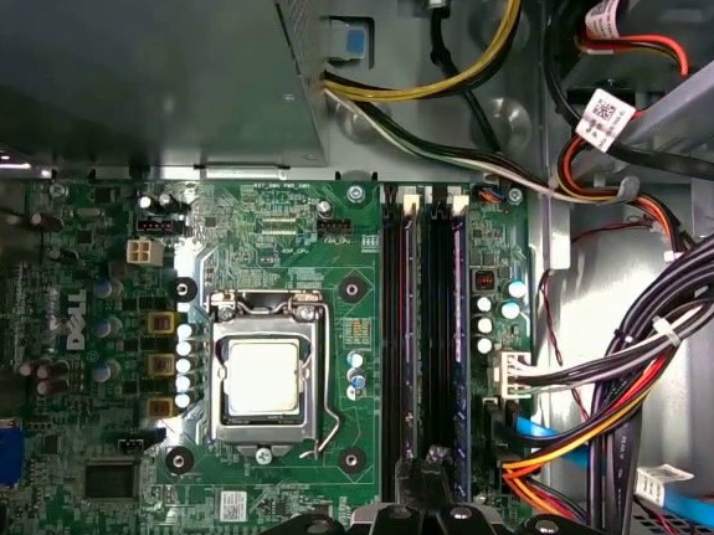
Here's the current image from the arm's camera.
* **the CPU socket seen at (266,348) width (real) (inches):** 1.9
* **camera-to-CPU socket seen at (266,348) distance (inches):** 8.4
* **longest extent of the CPU socket seen at (266,348) (inches):** 2.6
